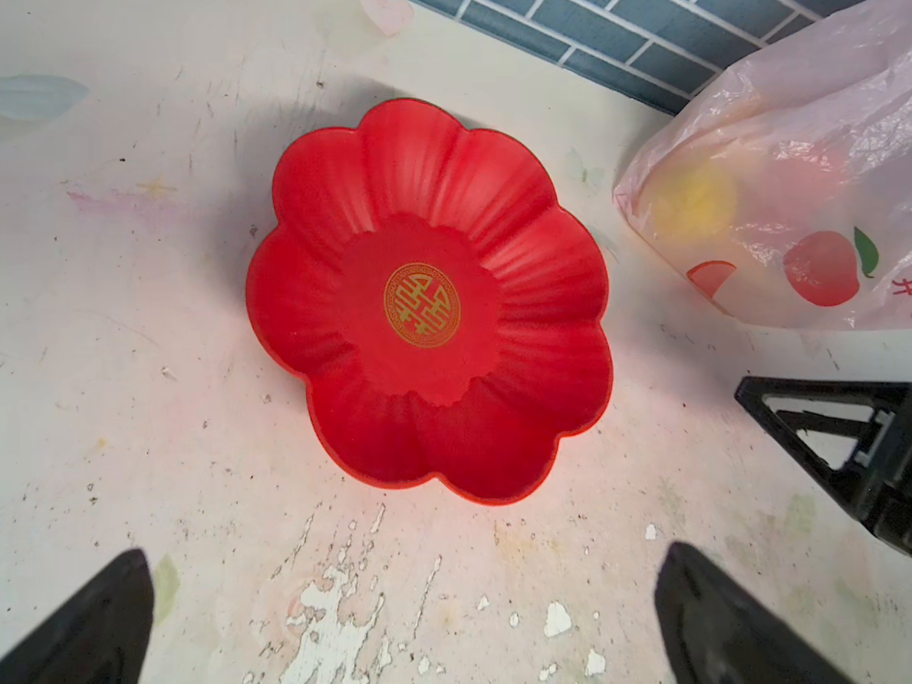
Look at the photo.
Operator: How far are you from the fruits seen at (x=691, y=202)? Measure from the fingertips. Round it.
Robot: 45 cm
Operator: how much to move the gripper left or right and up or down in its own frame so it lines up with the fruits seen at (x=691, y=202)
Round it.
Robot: right: 26 cm, down: 6 cm
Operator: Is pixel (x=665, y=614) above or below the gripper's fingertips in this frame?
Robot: below
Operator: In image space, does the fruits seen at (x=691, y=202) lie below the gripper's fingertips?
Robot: no
